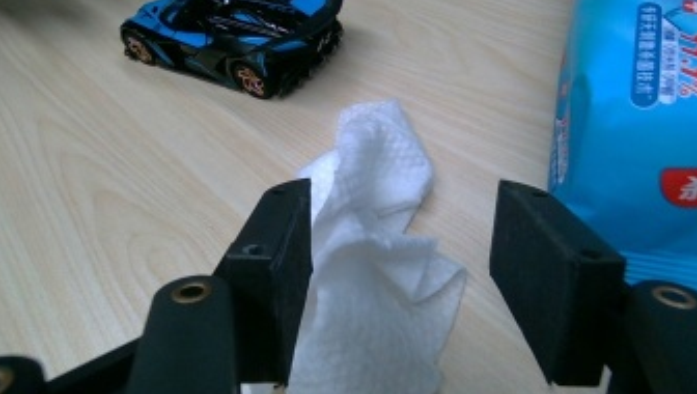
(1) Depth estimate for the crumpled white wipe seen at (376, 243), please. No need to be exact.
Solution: 15 cm
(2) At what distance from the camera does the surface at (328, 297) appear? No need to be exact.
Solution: 15 cm
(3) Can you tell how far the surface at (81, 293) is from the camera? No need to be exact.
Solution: 18 cm
